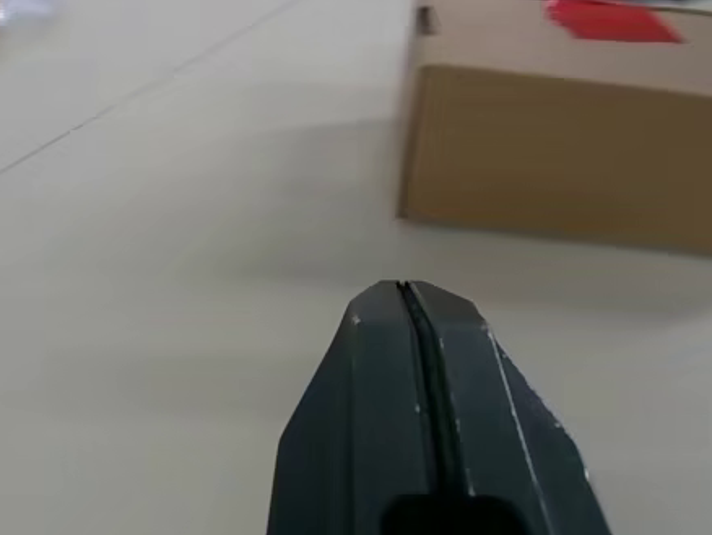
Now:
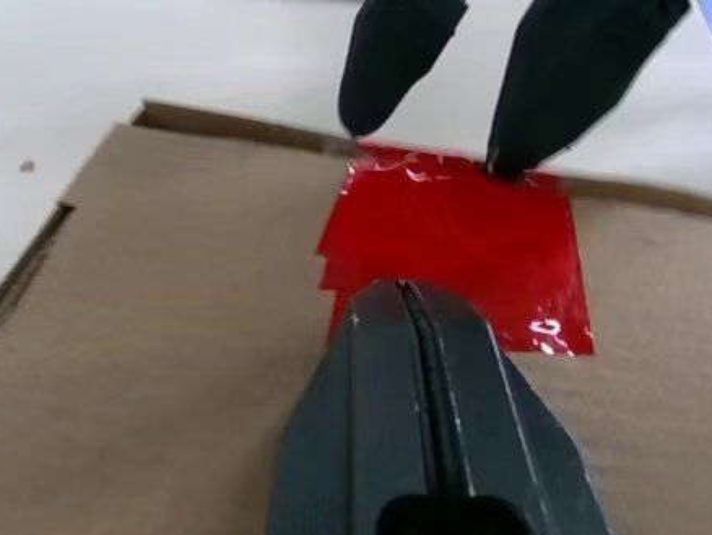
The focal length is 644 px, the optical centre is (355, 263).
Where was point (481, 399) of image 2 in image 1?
on the gripper
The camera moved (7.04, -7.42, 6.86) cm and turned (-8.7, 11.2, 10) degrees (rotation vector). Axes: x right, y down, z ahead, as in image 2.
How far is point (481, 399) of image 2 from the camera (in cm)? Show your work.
Match in image 1: it moves with the camera, so can't triangulate
Depth by eye ≈ 6.5 cm
